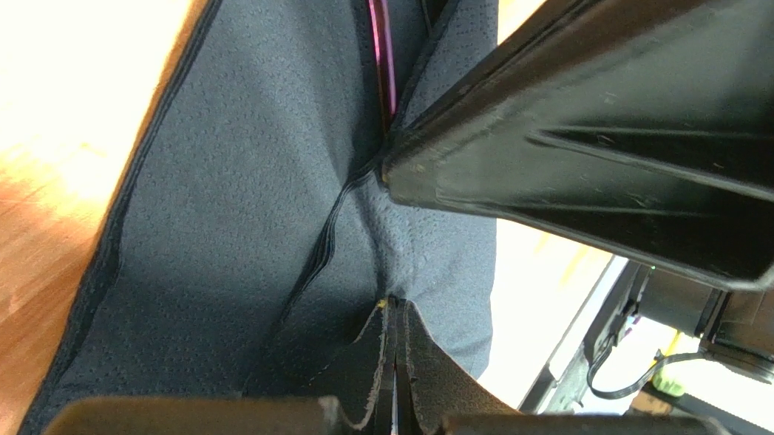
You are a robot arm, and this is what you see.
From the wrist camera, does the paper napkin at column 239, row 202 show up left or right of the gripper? Looks like left.
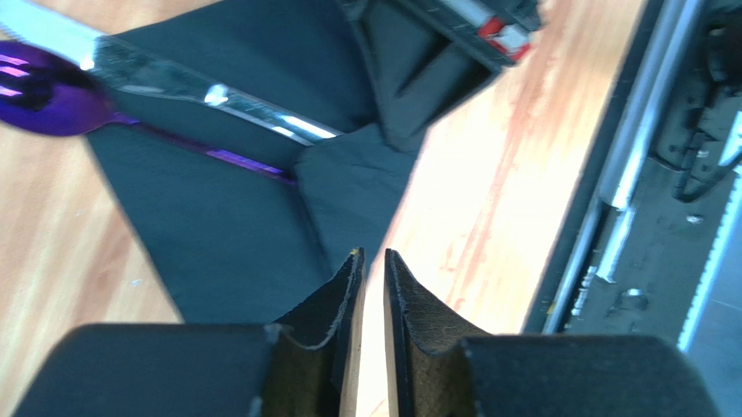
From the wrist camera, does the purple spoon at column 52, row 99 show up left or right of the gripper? Looks like left.
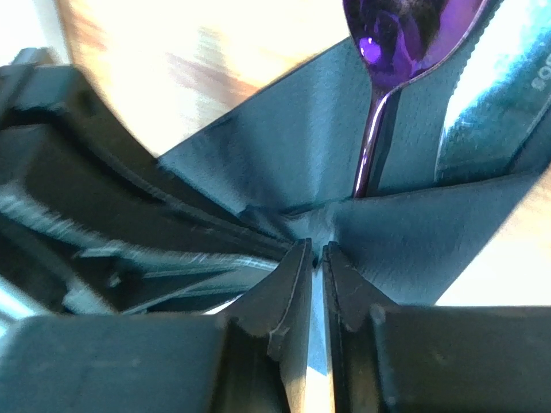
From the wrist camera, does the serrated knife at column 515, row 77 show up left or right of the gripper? Looks like right.
